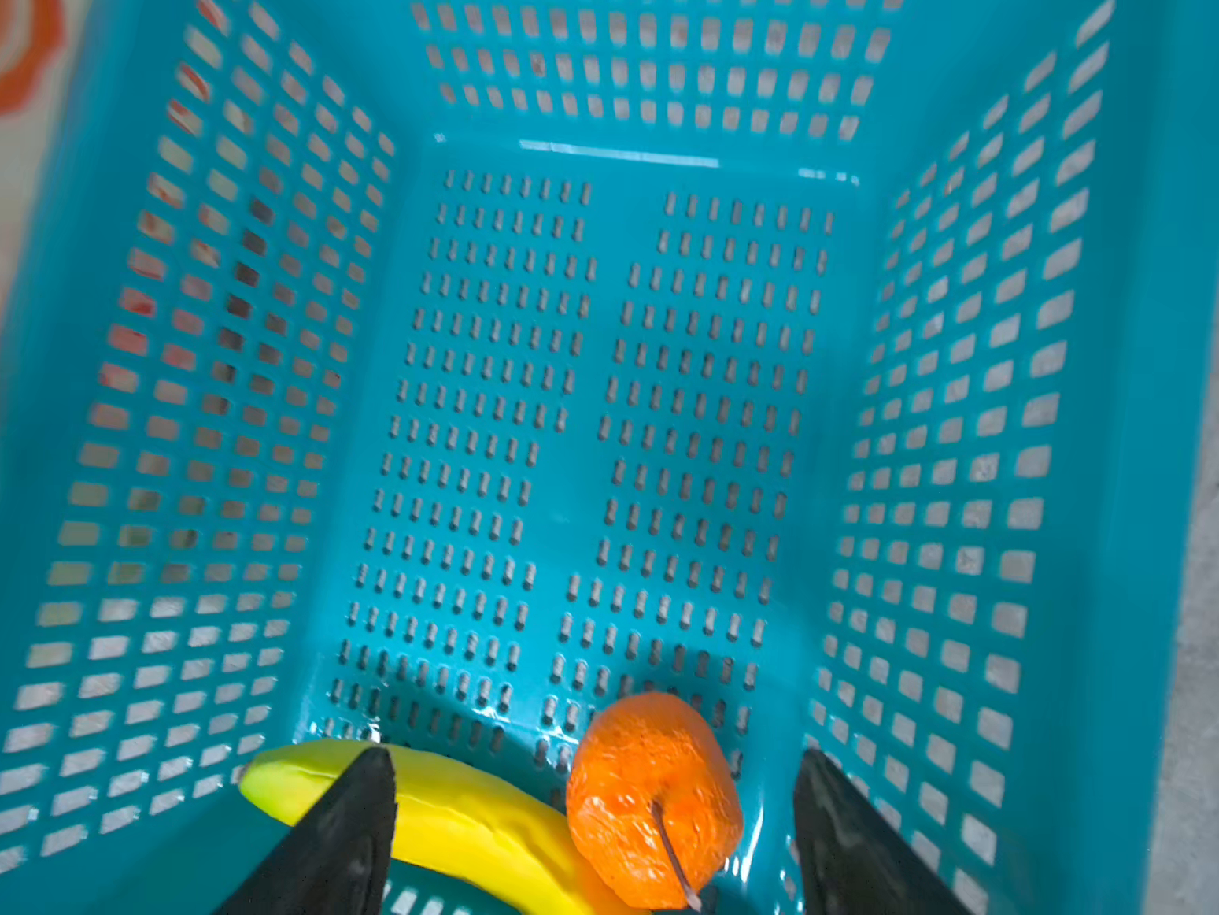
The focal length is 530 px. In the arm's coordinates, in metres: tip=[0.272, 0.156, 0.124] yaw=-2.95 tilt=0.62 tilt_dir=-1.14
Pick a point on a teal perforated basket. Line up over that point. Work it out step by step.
Teal perforated basket: at (1177, 380)
Going straight down, the gripper lands at: (643, 650)
Gap right in the picture ~ 0.104 m
Gap up in the picture ~ 0.063 m
Picture right, in the arm's axes = (cos(yaw), sin(yaw)) = (cos(-2.95), sin(-2.95)) = (-0.982, -0.190)
Picture up, in the arm's axes = (-sin(yaw), cos(yaw)) = (0.190, -0.982)
Move = gap right * picture right + gap up * picture up = 0.104 * (-0.982, -0.190) + 0.063 * (0.190, -0.982) = (-0.090, -0.082) m
New position = tip + move = (0.272, 0.156) + (-0.090, -0.082) = (0.182, 0.074) m
Distance to move = sqrt((-0.090)**2 + (-0.082)**2) = 0.122 m
Lined up before moving (within 0.02 m)? 0.122 >= 0.02, so no
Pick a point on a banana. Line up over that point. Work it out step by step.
Banana: at (457, 821)
Going straight down, the gripper lands at: (643, 650)
Gap right in the picture ~ -0.059 m
Gap up in the picture ~ -0.047 m
Picture right, in the arm's axes = (cos(yaw), sin(yaw)) = (cos(-2.95), sin(-2.95)) = (-0.982, -0.190)
Picture up, in the arm's axes = (-sin(yaw), cos(yaw)) = (0.190, -0.982)
Move = gap right * picture right + gap up * picture up = -0.059 * (-0.982, -0.190) + (-0.047) * (0.190, -0.982) = (0.049, 0.057) m
New position = tip + move = (0.272, 0.156) + (0.049, 0.057) = (0.321, 0.213) m
Distance to move = sqrt(0.049**2 + 0.057**2) = 0.075 m
Lined up before moving (within 0.02 m)? 0.075 >= 0.02, so no
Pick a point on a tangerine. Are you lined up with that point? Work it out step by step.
Tangerine: at (654, 795)
Going straight down, the gripper lands at: (643, 650)
Gap right in the picture ~ 0.005 m
Gap up in the picture ~ -0.035 m
Picture right, in the arm's axes = (cos(yaw), sin(yaw)) = (cos(-2.95), sin(-2.95)) = (-0.982, -0.190)
Picture up, in the arm's axes = (-sin(yaw), cos(yaw)) = (0.190, -0.982)
Move = gap right * picture right + gap up * picture up = 0.005 * (-0.982, -0.190) + (-0.035) * (0.190, -0.982) = (-0.012, 0.033) m
New position = tip + move = (0.272, 0.156) + (-0.012, 0.033) = (0.260, 0.189) m
Distance to move = sqrt((-0.012)**2 + 0.033**2) = 0.035 m
Lined up (within 0.02 m)? 0.035 >= 0.02, so no
